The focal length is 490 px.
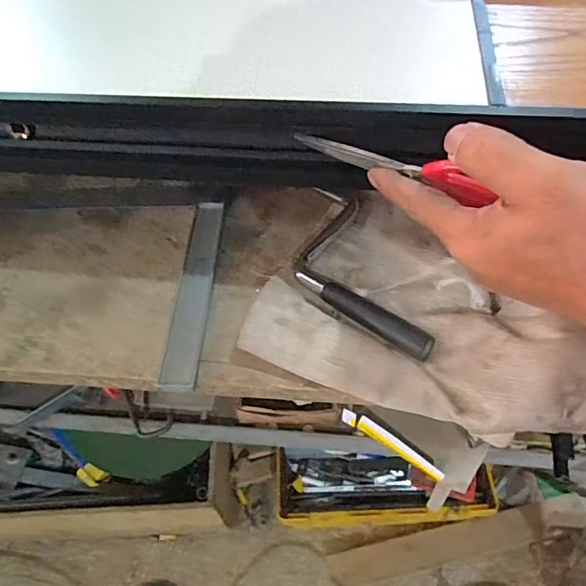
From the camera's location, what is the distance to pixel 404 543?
1.030 metres

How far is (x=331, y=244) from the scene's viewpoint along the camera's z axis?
413mm

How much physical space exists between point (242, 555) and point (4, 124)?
98.8 centimetres

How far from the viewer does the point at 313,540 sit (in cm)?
106.1

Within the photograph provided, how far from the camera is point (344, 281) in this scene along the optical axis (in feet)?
1.284

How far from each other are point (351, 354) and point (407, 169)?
0.126 metres

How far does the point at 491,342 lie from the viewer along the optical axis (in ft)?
0.993

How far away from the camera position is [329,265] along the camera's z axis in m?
0.399

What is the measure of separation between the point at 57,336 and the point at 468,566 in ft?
3.251

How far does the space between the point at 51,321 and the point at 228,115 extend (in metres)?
0.216

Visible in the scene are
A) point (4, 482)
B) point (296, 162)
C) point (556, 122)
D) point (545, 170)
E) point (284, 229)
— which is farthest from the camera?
point (4, 482)

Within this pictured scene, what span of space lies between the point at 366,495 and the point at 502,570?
339 mm

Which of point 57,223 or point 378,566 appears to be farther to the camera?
point 378,566

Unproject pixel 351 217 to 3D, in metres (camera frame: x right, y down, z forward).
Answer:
(0.051, -0.065, 0.423)

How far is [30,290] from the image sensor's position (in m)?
0.408

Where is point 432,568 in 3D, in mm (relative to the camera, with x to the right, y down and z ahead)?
(288, 571, 1006)

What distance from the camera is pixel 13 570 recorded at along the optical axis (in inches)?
40.93

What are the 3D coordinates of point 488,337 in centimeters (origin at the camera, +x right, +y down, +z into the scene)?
(12.3, 2.8, 30.6)

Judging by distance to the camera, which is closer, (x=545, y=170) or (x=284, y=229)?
(x=545, y=170)

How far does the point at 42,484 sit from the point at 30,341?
2.562 ft

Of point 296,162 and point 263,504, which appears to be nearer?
point 296,162

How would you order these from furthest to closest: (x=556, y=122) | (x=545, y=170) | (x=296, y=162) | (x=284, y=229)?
1. (x=284, y=229)
2. (x=296, y=162)
3. (x=556, y=122)
4. (x=545, y=170)

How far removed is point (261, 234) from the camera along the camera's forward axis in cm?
43.4
